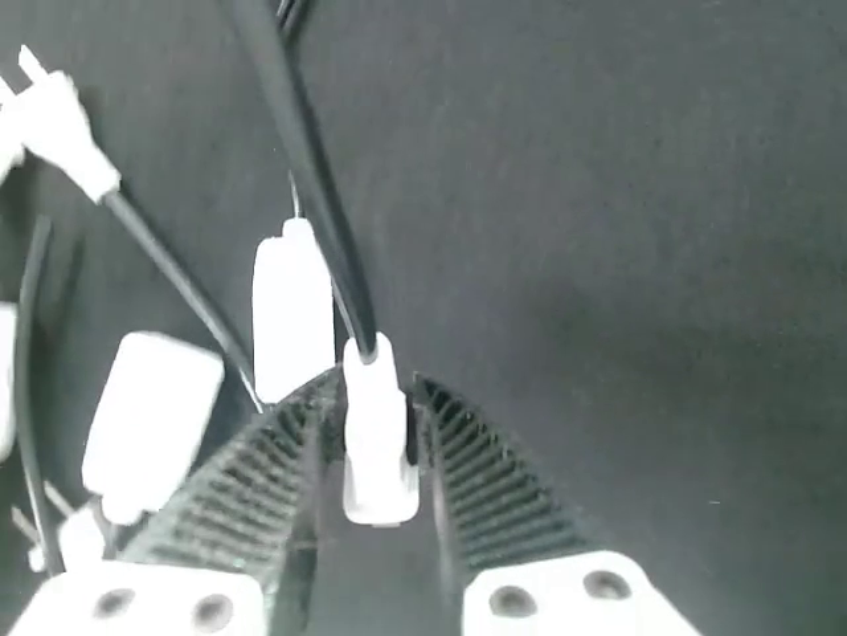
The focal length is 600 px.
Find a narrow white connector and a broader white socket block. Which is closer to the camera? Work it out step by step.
Narrow white connector: pixel (373, 452), depth ≈ 12.0 cm
Broader white socket block: pixel (150, 422), depth ≈ 18.7 cm
Comparison: 12.0 < 18.7
Closer: narrow white connector
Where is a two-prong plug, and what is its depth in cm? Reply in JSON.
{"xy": [57, 126], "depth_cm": 19.9}
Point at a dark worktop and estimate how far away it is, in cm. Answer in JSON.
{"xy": [635, 239], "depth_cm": 20.6}
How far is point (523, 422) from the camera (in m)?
0.205
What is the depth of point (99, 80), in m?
0.208
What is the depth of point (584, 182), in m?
0.207
